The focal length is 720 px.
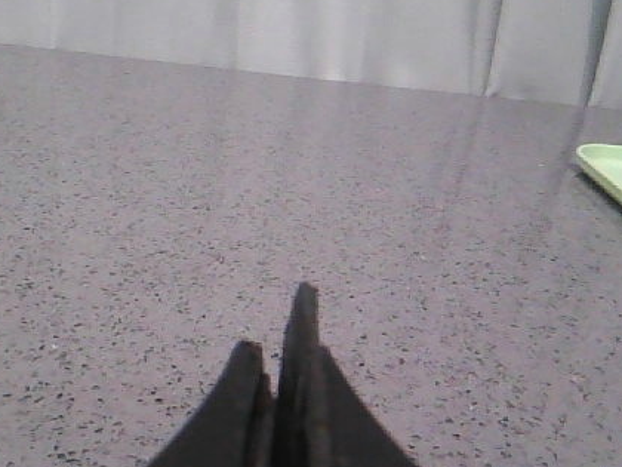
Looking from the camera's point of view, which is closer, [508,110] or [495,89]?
[508,110]

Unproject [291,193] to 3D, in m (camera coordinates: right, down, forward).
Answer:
(-0.012, -0.024, 0.437)

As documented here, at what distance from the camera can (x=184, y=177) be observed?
442 mm

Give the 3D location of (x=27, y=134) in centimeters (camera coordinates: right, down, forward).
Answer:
(-18.9, -6.6, 48.0)

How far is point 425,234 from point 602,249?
0.326 feet

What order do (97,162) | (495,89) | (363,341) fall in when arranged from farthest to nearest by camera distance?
(495,89) > (97,162) > (363,341)

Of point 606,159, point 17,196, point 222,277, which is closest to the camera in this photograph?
point 222,277

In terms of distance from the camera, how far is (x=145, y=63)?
718 millimetres

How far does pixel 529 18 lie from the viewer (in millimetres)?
729

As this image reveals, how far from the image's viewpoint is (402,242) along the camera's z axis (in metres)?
0.389

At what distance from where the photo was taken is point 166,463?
8.1 centimetres

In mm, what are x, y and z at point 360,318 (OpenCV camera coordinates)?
(21, 36, 311)

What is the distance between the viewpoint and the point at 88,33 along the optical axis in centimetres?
71.4

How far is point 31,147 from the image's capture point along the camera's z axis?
1.499 feet

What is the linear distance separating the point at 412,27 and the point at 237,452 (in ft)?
2.289

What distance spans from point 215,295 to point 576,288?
179mm

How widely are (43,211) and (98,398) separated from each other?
0.160 meters

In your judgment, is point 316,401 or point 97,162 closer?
point 316,401

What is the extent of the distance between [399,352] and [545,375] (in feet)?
0.188

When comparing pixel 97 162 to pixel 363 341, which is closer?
pixel 363 341

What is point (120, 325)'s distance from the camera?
0.283 meters

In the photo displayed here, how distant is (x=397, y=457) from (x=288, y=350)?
4.3cm

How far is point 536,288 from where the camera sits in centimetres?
35.6
